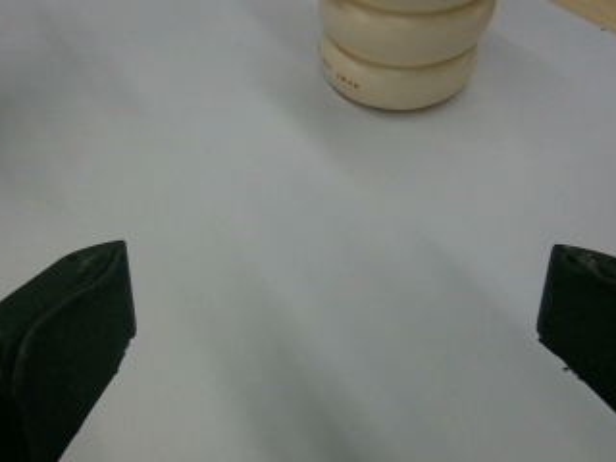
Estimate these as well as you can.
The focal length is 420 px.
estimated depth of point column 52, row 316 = 6.0 centimeters
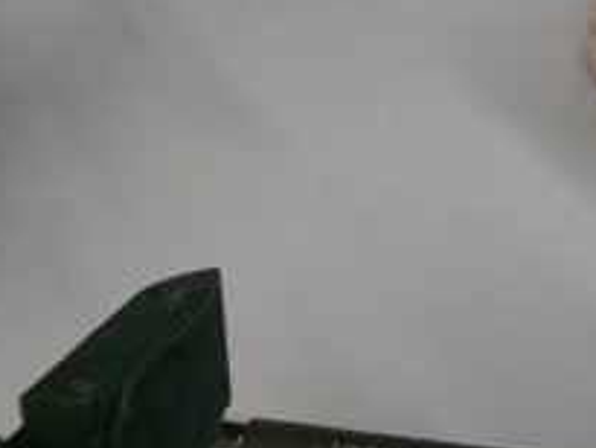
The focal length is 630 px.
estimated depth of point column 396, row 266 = 18.9 centimeters
